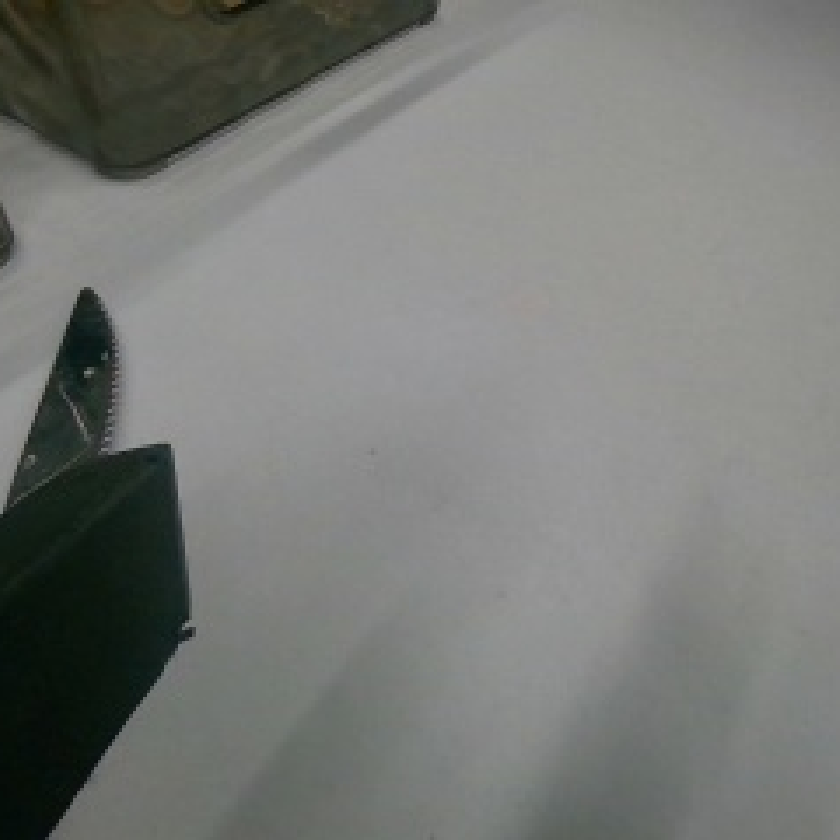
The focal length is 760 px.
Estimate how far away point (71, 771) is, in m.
0.069
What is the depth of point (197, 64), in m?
0.198
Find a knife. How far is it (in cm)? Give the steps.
Pixel: (68, 400)
Edge pixels: (42, 395), (115, 420)
Span in the image = sqrt((115 - 42)**2 + (420 - 395)**2) = 77 px
Actual span ~ 1.6 cm
Depth = focal length * actual span / span in the image = 760 * 1.6 / 77 = 15.8 cm
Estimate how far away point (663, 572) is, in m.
0.147
